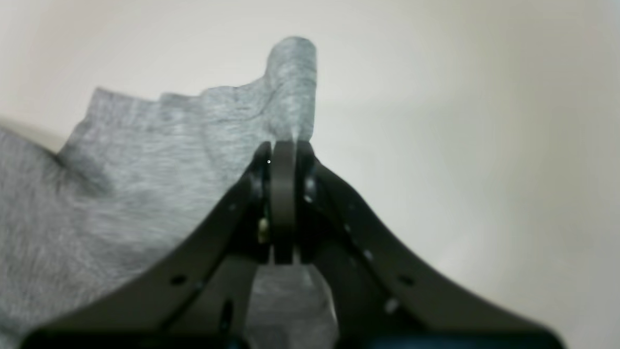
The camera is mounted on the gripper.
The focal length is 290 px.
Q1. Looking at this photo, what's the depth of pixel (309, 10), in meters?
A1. 0.21m

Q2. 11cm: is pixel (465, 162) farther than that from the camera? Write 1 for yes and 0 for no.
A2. 1

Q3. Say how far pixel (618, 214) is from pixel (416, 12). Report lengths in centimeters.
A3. 21cm

